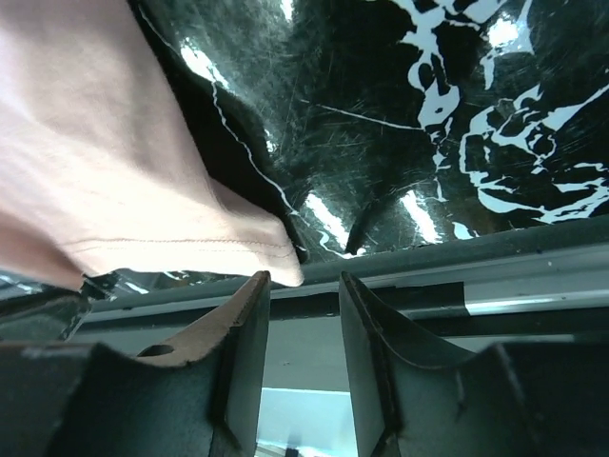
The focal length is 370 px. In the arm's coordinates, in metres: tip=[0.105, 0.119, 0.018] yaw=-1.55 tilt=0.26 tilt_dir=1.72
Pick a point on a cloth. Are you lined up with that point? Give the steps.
Cloth: at (108, 189)
Going straight down, the gripper lands at: (311, 257)
Offset right in the picture ≈ -0.082 m
Offset up in the picture ≈ 0.025 m
Picture right, in the arm's axes = (cos(yaw), sin(yaw)) = (cos(-1.55), sin(-1.55)) = (0.021, -1.000)
Picture up, in the arm's axes = (-sin(yaw), cos(yaw)) = (1.000, 0.021)
Move = offset right * picture right + offset up * picture up = -0.082 * (0.021, -1.000) + 0.025 * (1.000, 0.021) = (0.023, 0.083) m
New position = tip + move = (0.105, 0.119) + (0.023, 0.083) = (0.128, 0.202) m
Distance to move = sqrt(0.023^2 + 0.083^2) = 0.086 m
Lined up (within 0.02 m)? 0.086 >= 0.02, so no
